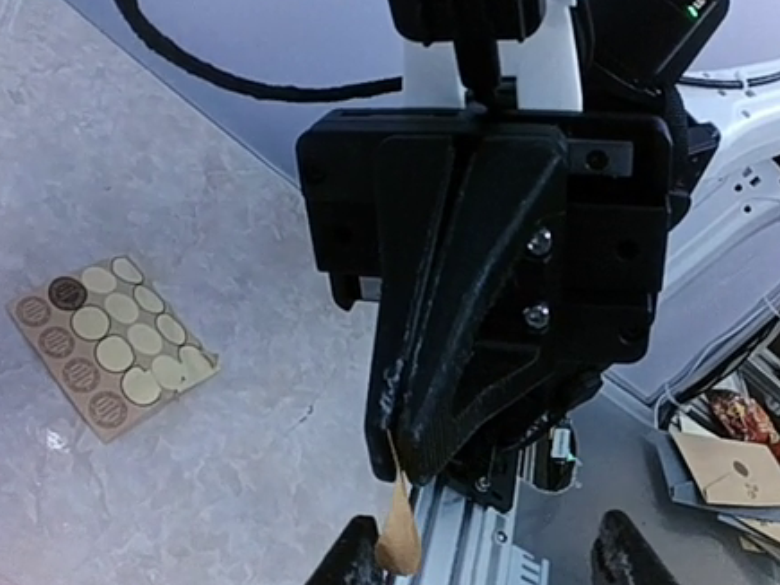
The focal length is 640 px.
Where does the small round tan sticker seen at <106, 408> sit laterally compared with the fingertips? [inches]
Just about 8.9 in left.
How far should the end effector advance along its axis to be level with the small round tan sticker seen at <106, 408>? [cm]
It's 18.3 cm.
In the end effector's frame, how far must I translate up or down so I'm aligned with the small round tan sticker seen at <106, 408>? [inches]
Move 6.1 in down.
